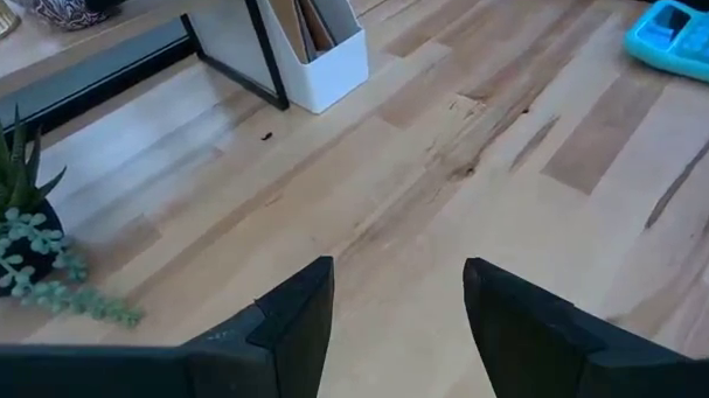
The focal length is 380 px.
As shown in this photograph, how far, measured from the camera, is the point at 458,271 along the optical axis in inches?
11.40

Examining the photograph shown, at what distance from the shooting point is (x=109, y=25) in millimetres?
286

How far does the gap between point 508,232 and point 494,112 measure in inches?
5.97

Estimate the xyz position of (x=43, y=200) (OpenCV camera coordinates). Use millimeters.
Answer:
(-258, 1, 310)

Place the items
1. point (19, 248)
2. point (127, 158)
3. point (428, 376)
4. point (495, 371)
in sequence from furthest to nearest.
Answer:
point (127, 158) > point (19, 248) > point (428, 376) > point (495, 371)

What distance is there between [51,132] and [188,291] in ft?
1.09

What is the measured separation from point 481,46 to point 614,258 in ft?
1.03

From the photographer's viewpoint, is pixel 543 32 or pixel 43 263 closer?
pixel 43 263

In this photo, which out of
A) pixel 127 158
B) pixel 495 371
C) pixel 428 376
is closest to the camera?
pixel 495 371

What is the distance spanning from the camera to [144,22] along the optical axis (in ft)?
0.97

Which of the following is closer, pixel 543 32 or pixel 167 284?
pixel 167 284

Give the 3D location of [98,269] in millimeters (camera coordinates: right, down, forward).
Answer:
(-224, 61, 326)

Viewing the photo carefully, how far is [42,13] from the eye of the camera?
0.28 m

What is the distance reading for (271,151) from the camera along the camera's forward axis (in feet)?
1.31

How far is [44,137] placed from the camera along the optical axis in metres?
0.46

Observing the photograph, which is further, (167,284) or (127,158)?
(127,158)

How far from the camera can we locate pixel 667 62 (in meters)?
0.39

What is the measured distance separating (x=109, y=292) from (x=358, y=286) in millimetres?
208

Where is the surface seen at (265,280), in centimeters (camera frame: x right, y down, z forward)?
(-7.1, 6.6, 30.2)

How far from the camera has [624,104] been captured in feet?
1.26

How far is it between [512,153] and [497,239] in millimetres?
101

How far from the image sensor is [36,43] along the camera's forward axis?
0.28 metres

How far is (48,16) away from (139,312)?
233mm
